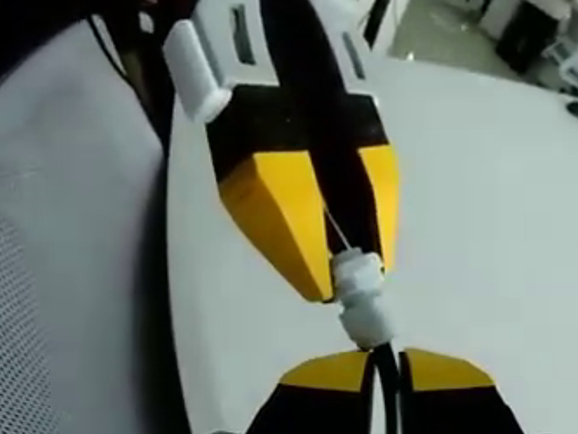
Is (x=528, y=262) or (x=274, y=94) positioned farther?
(x=528, y=262)

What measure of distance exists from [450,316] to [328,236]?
25.6 cm

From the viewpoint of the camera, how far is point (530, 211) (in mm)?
430

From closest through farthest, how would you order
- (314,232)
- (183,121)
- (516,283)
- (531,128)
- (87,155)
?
(314,232)
(87,155)
(516,283)
(183,121)
(531,128)

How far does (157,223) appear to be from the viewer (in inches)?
13.63

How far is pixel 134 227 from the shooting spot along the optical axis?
31.6cm

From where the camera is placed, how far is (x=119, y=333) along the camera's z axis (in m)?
0.254

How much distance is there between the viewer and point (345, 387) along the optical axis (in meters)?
0.083

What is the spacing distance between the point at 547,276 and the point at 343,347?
0.902 feet

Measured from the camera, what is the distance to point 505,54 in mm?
2802

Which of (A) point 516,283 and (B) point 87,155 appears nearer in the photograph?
(B) point 87,155

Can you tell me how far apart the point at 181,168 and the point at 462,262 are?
31.1 cm

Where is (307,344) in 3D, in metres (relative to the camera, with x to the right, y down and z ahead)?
(0.011, 0.101, 0.282)

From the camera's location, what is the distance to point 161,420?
22.9cm

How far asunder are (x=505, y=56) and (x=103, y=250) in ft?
12.049

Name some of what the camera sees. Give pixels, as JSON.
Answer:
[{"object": "thin black cable", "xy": [392, 431]}]

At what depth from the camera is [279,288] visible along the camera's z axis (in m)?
0.311

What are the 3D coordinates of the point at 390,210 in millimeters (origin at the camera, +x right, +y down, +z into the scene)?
(36, -2, 127)
